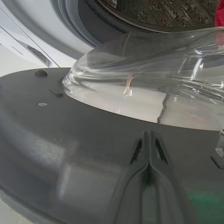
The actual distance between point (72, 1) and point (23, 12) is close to 79 millimeters.
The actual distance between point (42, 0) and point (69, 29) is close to 58 millimeters.
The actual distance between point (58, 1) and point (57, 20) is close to 44 millimeters.
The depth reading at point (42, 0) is 220 millimeters.
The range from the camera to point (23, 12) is 252 millimeters.
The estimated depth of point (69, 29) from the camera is 275 millimeters.
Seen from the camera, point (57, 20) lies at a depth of 259 millimeters.
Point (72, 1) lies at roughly 212 millimeters from the camera.
